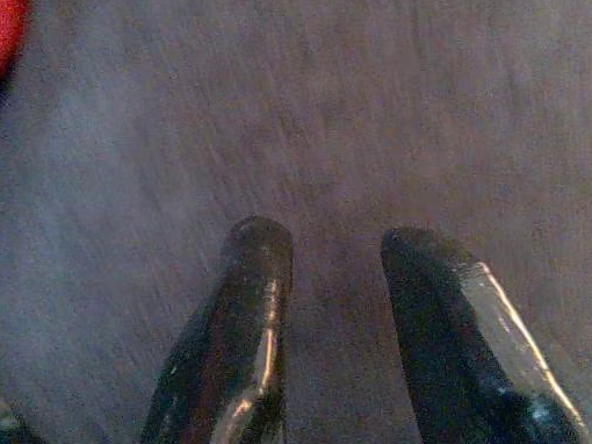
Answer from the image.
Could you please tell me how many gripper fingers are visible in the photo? Two gripper fingers are visible.
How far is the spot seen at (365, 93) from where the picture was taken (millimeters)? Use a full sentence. The z-distance from the camera to the spot seen at (365, 93) is 126 mm.
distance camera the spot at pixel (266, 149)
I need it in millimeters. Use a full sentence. Along the camera's viewing axis, the spot at pixel (266, 149) is 125 mm out.
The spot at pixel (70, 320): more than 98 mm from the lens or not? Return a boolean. True
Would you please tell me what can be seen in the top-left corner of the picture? It is part of a red object with a curved edge, mostly cut off by the frame.
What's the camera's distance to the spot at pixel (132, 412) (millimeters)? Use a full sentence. The estimated depth of the spot at pixel (132, 412) from the camera is 130 mm.
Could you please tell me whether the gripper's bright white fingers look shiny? They look shiny, but they're dark, not white.
